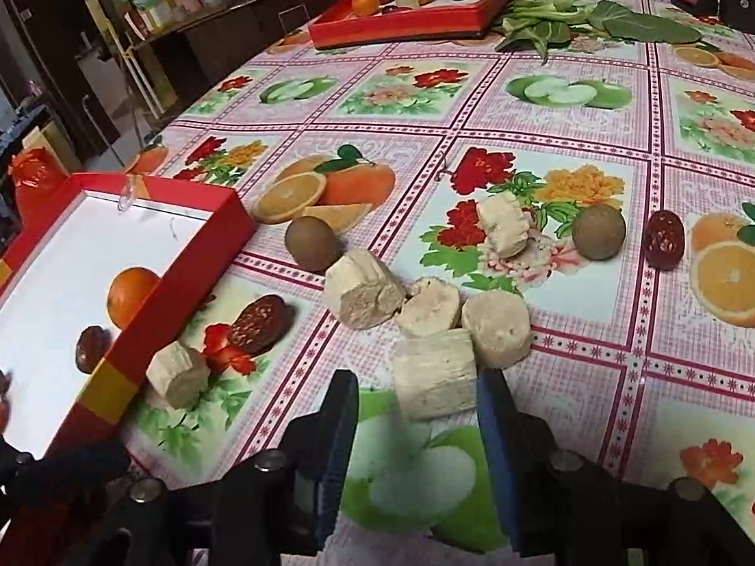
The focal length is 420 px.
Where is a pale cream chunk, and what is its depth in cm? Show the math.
Pixel: (434, 377)
Opposite edges: (392, 381), (476, 369)
Size in the image = sqrt((476 - 392)^2 + (381 - 369)^2) = 85 px
Physical size ≈ 2.6 cm
Distance from the camera = focal length * physical size / size in the image = 420 * 2.6 / 85 = 12.8 cm
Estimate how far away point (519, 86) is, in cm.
26.9
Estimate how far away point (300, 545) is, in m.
0.064
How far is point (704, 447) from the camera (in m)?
0.108
